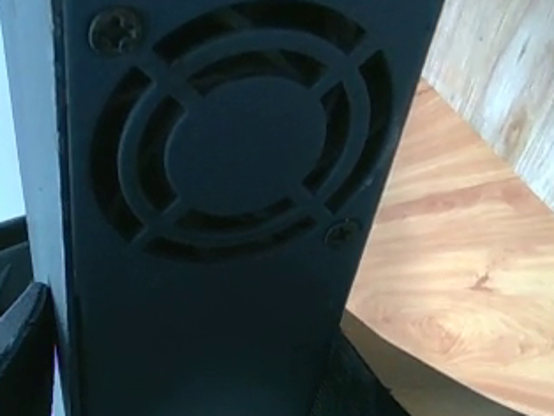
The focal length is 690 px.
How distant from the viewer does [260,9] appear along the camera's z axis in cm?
6.9

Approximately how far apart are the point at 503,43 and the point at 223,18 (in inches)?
16.13

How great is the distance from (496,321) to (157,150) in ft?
1.512

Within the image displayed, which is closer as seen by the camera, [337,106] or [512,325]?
[337,106]

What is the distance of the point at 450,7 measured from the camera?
0.481 metres

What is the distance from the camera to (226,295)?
9.5cm

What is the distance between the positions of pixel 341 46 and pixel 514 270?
1.417 feet

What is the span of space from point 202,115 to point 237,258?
2.4cm

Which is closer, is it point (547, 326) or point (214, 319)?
point (214, 319)

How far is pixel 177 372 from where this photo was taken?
0.102m

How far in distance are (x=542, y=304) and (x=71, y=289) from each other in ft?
1.386

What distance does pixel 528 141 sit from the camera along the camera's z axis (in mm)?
435

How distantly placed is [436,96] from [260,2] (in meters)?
0.479

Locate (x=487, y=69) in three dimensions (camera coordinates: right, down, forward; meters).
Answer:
(0.134, -0.089, 0.456)

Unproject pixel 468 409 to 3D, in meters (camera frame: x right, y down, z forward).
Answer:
(0.021, 0.023, 0.081)

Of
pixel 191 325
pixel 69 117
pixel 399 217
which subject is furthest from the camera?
pixel 399 217

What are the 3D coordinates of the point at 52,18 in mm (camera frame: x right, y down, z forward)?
(-21, -18, 62)

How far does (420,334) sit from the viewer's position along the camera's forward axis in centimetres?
58.3

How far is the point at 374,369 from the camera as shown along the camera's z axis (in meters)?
0.094

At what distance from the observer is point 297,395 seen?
0.119 meters

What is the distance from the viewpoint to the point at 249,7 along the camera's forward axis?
0.068 meters

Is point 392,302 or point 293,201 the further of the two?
point 392,302

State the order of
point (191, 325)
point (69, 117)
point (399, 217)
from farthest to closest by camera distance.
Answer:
point (399, 217) > point (191, 325) > point (69, 117)
